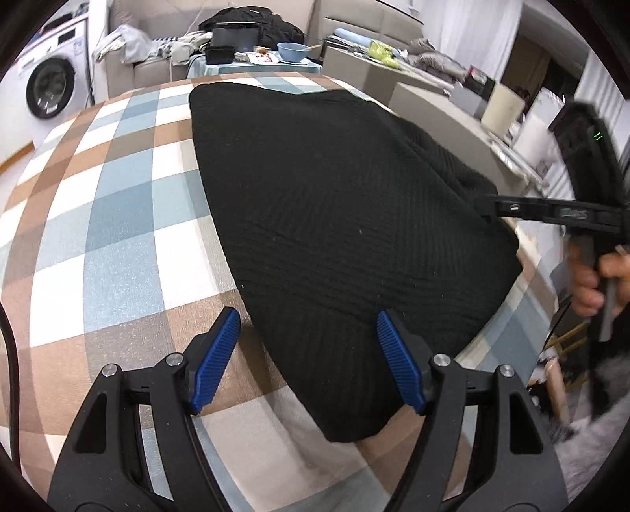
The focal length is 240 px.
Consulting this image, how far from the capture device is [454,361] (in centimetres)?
6.8

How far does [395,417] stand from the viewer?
11.1 cm

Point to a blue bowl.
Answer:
(291, 51)

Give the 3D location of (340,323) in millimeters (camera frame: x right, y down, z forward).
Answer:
(17, 40, 124)

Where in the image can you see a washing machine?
(51,87)

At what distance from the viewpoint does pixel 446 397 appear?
0.05 m

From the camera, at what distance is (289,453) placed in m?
0.09

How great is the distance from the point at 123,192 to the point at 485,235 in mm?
342

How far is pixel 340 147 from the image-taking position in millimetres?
217

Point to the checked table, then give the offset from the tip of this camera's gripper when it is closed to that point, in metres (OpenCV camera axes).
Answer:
(118, 221), offset (-0.153, -0.057, 0.022)

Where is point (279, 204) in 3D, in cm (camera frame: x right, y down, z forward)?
(-1.9, -3.0, 16.2)

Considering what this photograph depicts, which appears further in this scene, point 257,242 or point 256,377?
point 257,242

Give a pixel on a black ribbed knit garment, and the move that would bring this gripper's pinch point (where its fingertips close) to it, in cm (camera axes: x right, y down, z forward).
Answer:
[339, 221], offset (2.2, -5.3, 3.4)

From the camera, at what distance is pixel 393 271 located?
0.488 ft

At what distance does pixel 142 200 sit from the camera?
16.9 centimetres

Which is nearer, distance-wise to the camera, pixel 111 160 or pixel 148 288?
pixel 148 288

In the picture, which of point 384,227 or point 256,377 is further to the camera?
point 384,227

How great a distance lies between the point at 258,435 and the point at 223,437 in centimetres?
1.9

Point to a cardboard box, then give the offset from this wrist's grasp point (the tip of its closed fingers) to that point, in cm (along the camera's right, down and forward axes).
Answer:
(425,106), offset (25.6, -33.9, 28.2)

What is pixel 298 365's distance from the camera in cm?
11.1

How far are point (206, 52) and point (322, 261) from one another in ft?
3.91

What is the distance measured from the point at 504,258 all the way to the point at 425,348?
0.18 meters
